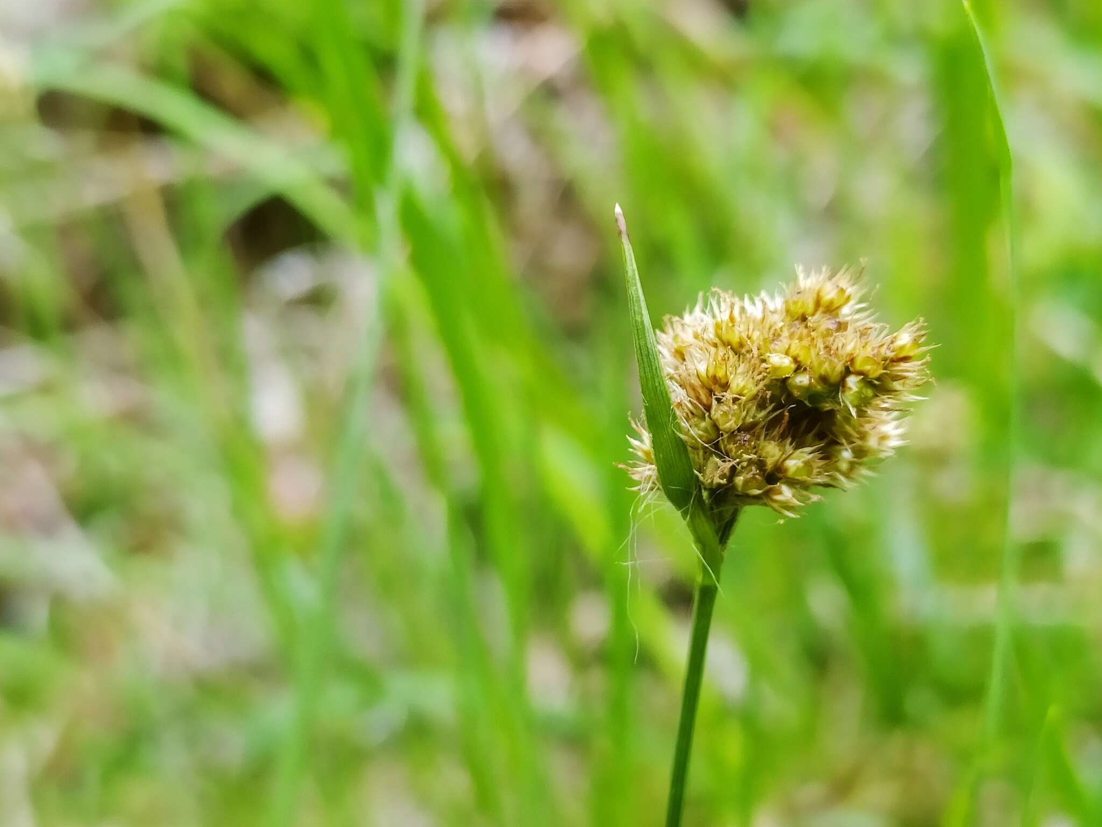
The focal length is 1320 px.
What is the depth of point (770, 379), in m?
0.079
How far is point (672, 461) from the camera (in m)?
0.077
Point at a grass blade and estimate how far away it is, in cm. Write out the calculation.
Location: (656, 389)
Edges: (616, 207), (682, 511)
Apparent span = sqrt((682 - 616)**2 + (511 - 207)**2) = 311 px
Actual span ~ 1.8 cm
Depth = focal length * actual span / apparent span = 1320 * 1.8 / 311 = 7.6 cm
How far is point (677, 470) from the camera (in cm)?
7.7
